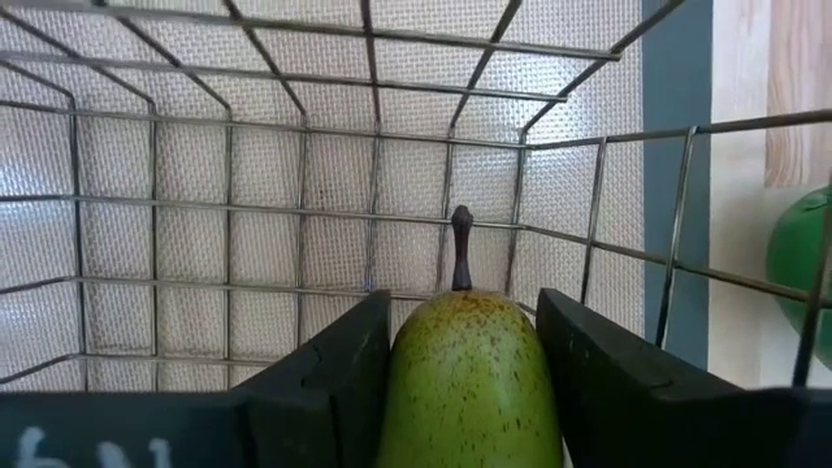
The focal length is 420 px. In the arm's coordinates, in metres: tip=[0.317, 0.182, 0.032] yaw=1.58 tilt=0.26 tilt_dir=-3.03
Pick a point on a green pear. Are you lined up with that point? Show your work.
Green pear: pixel (468, 384)
Going straight down, the gripper lands at: (459, 307)
Offset right in the image ≈ 0.000 m
Offset up in the image ≈ -0.006 m
Image right, in the arm's axes = (cos(yaw), sin(yaw)) = (cos(1.58), sin(1.58)) = (-0.009, 1.000)
Image up, in the arm's axes = (-sin(yaw), cos(yaw)) = (-1.000, -0.009)
Move = offset right × image right + offset up × image up = 0.000 × (-0.009, 1.000) + (-0.006) × (-1.000, -0.009) = (0.006, 0.000) m
Target = tip + move = (0.317, 0.182) + (0.006, 0.000) = (0.323, 0.182) m
Length of the move = √(0.006² + 0.000²) = 0.006 m
Lined up (within 0.02 m)? 0.006 < 0.02, so yes
